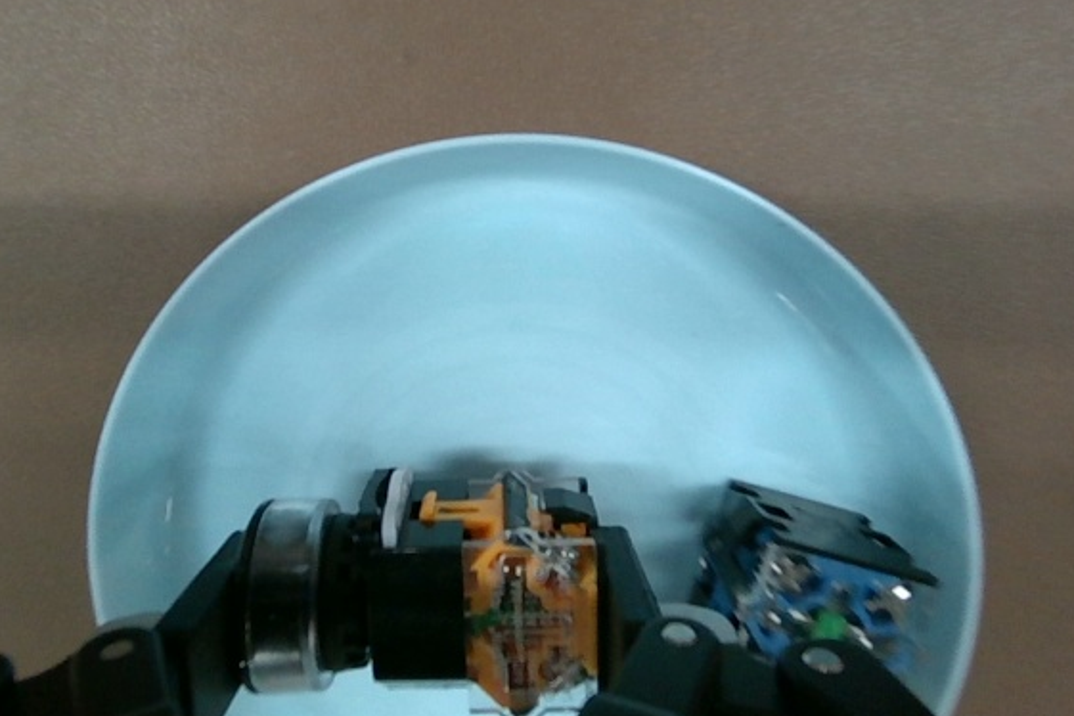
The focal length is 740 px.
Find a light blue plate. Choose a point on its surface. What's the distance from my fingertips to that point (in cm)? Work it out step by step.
Where the fingertips would meet: pixel (430, 558), depth ≈ 16.4 cm
Light blue plate: pixel (481, 303), depth ≈ 15.7 cm
Ahead = object depth − fingertip depth = 15.7 − 16.4 = -0.7 cm
Right of the fingertips ≈ 1.1 cm
Down from the fingertips ≈ -5.7 cm
Total distance = √(ahead² + right² + down²) = √((-0.7)² + 1.1² + (-5.7)²) = 5.8 cm
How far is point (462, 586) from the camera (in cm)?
13.1
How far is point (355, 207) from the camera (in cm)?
15.0
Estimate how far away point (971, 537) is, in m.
0.142
